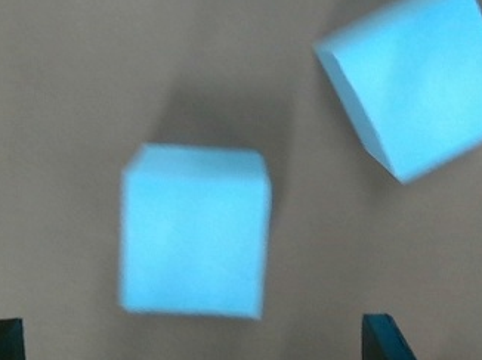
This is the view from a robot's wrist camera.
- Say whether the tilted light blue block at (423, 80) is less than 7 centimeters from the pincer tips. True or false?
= false
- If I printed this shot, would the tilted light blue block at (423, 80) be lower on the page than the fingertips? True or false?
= false
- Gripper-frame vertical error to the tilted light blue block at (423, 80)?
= up 6.6 centimeters
